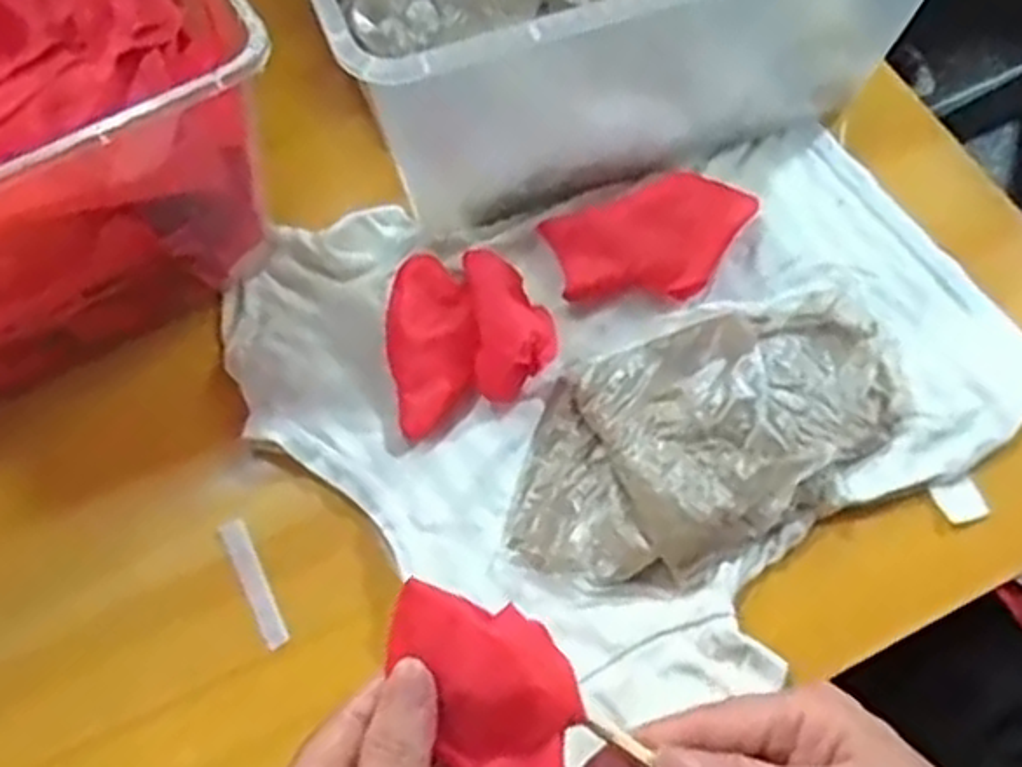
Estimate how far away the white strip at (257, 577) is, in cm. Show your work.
Edge pixels: (228, 520), (279, 647)
Physical size ~ 5.8 cm
Apparent size = sqrt((279 - 228)**2 + (647 - 520)**2) = 137 px
Focal length ~ 1050 px
Distance = focal length * physical size / apparent size = 1050 * 5.8 / 137 = 44.5 cm
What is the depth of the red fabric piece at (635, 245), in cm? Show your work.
Edge pixels: (564, 280), (758, 205)
Physical size ~ 10.0 cm
Apparent size = sqrt((758 - 564)**2 + (280 - 205)**2) = 208 px
Distance = focal length * physical size / apparent size = 1050 * 10.0 / 208 = 50.5 cm
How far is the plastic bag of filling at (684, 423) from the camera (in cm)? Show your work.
Edge pixels: (507, 540), (902, 375)
Physical size ~ 18.8 cm
Apparent size = sqrt((902 - 507)**2 + (540 - 375)**2) = 428 px
Distance = focal length * physical size / apparent size = 1050 * 18.8 / 428 = 46.1 cm
